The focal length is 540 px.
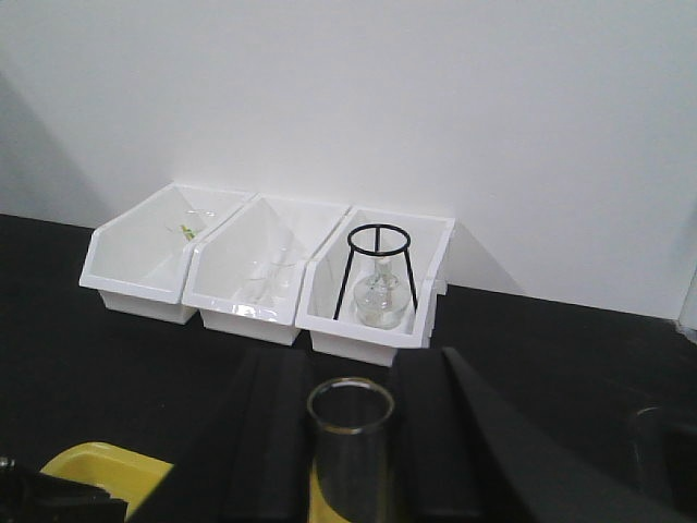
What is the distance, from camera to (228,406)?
0.095 m

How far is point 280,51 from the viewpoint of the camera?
741mm

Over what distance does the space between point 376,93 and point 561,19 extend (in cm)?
23.9

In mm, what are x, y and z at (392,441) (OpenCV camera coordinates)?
(8, 35, 95)

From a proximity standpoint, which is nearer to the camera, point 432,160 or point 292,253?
point 432,160

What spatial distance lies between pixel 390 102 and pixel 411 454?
26.78 inches

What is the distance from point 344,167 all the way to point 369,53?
16.5 centimetres

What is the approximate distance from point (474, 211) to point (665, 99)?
26.4 centimetres

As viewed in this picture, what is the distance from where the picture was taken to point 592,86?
645mm

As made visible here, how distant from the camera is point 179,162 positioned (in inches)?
34.68

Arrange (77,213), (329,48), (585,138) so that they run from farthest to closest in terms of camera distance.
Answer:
(77,213) → (329,48) → (585,138)

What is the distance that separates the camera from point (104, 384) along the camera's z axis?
0.645 meters

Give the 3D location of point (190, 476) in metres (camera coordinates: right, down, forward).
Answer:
(-0.022, 0.032, 0.076)

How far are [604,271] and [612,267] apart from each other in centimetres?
1.1

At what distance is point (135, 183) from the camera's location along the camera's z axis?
929 millimetres

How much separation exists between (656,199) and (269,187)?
21.30 inches

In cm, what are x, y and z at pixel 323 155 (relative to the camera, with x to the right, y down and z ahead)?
(-3.7, -13.5, 79.5)

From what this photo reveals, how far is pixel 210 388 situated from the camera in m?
0.636

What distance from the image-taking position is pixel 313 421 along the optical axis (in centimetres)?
9.7

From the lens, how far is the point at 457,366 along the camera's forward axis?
109 millimetres

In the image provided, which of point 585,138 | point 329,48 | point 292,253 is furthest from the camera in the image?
point 292,253

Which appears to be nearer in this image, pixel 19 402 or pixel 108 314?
pixel 19 402

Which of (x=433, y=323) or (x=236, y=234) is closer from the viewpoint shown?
(x=433, y=323)
